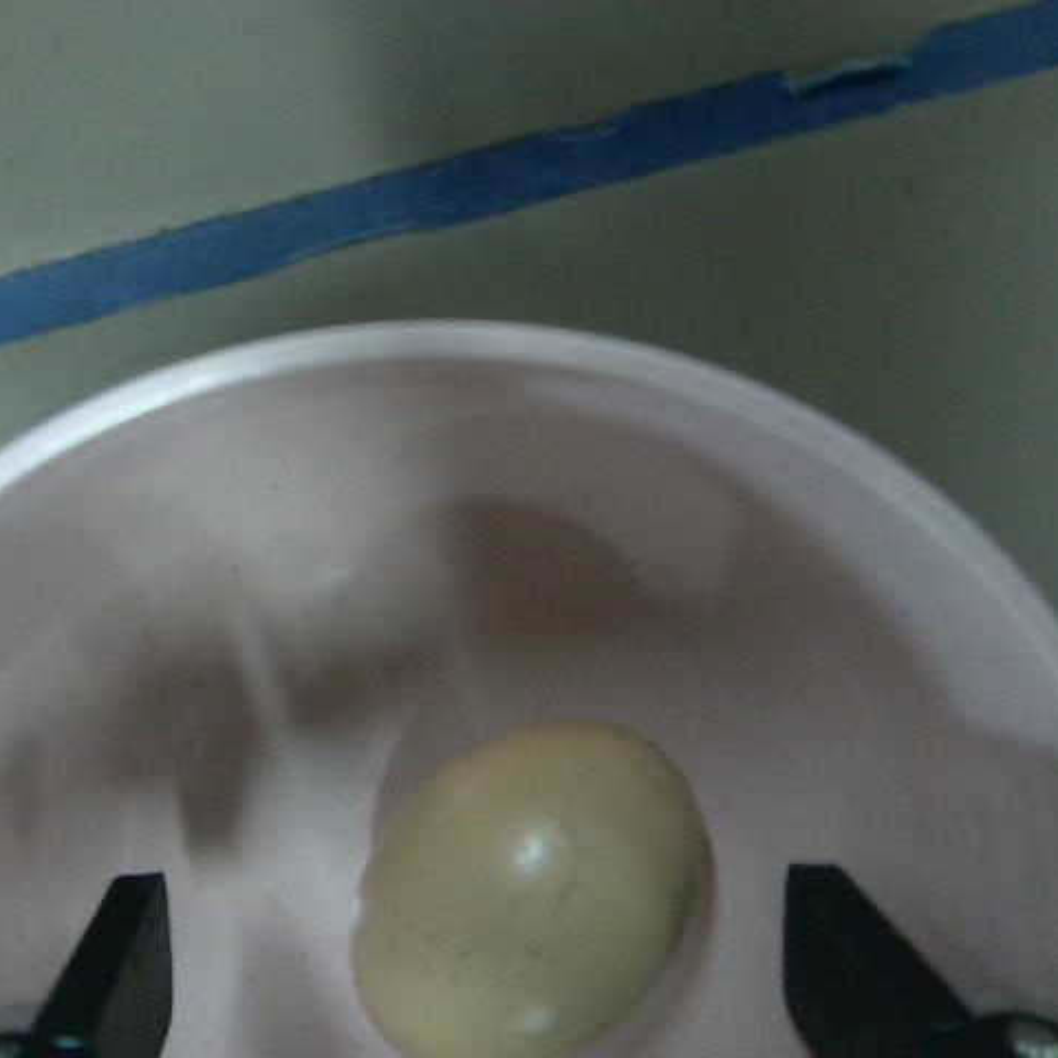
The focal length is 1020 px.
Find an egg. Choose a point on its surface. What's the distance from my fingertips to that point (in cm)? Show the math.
Where the fingertips would meet: pixel (468, 898), depth ≈ 16.0 cm
Egg: pixel (527, 891), depth ≈ 13.2 cm
Forward = object depth - fingertip depth = 13.2 - 16.0 = -2.8 cm
Right of the fingertips ≈ 0.6 cm
Down from the fingertips ≈ -1.1 cm
Straight-line distance = √(forward² + right² + down²) = √((-2.8)² + 0.6² + (-1.1)²) = 3.1 cm
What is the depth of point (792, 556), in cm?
13.5
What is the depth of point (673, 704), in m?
0.158
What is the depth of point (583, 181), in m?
0.156
